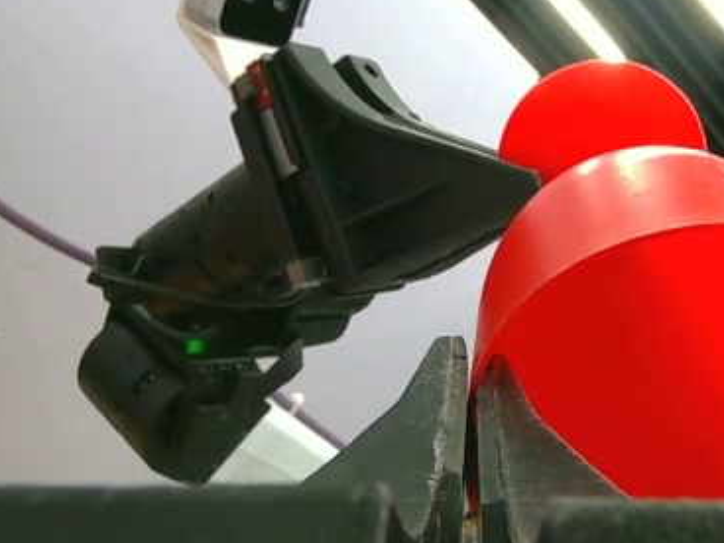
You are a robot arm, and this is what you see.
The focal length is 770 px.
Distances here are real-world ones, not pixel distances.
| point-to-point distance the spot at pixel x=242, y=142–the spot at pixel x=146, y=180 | 54.7 cm |
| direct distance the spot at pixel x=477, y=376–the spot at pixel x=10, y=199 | 76.5 cm |
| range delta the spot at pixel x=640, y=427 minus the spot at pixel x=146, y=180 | -66.9 cm |
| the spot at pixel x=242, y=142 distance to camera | 31.2 cm |
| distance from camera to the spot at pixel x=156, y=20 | 80.4 cm |
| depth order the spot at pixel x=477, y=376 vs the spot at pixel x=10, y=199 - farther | the spot at pixel x=10, y=199 |
